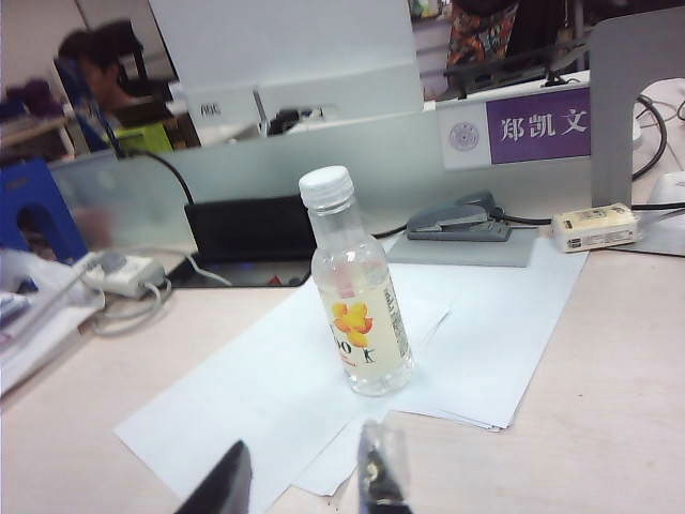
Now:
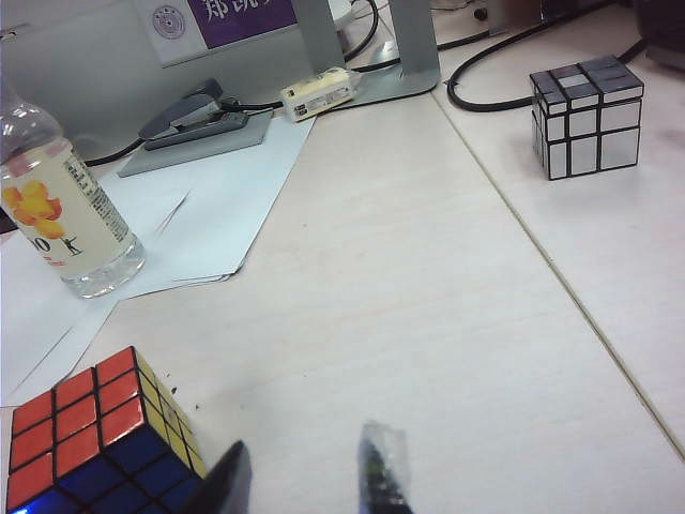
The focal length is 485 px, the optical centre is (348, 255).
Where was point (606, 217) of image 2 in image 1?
out of view
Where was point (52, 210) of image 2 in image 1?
[365, 326]
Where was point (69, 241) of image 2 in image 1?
[367, 351]
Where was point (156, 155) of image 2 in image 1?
[419, 248]
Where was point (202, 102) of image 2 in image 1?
[474, 211]
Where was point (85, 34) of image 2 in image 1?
[387, 134]
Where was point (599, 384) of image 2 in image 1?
out of view
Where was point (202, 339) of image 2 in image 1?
[474, 497]
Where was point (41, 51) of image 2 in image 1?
[347, 141]
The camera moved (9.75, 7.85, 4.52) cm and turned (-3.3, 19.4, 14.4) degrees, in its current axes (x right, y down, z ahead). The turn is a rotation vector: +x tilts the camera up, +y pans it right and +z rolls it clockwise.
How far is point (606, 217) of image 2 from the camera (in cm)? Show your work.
In image 1: out of view, so can't triangulate
Depth by eye ≈ 29.7 cm
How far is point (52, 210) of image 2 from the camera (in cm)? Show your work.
In image 1: (365, 326)
Lens distortion: small
Without the rotation = (365, 326) rotated by (3.3, -19.4, -14.4) degrees = (213, 315)
Parallax in x = 213 − 52 = 161 px
Pixels from centre = 213 − 348 = -135 px
Depth = (focal length × move right − pixels from centre × move ahead) ÷ parallax = (485 × 9.75 − (-135) × 4.52) ÷ 161 = (4728.75 − (-610.2)) ÷ 161 = 5338.95 ÷ 161 = 33.2 cm
